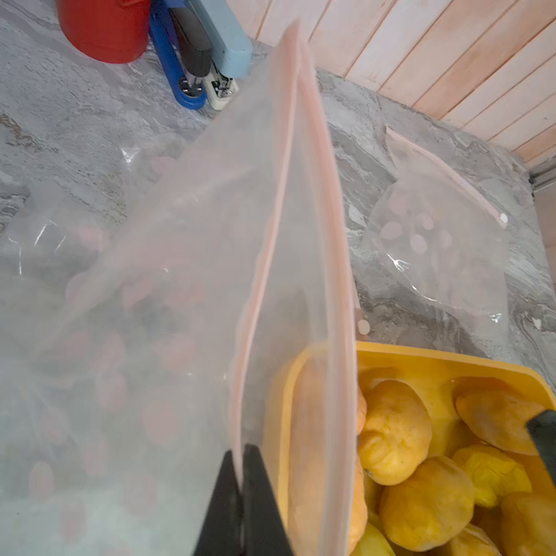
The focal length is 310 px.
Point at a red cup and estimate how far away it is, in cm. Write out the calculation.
Position in the image: (103, 26)
Edges: (63, 31), (148, 31)
Apparent size = 148 − 63 = 85 px
Actual size ≈ 8.2 cm
Distance from the camera = focal length × actual size / apparent size = 310 × 8.2 / 85 = 29.9 cm
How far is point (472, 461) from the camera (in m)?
0.324
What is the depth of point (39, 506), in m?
0.224
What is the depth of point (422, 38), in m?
0.413
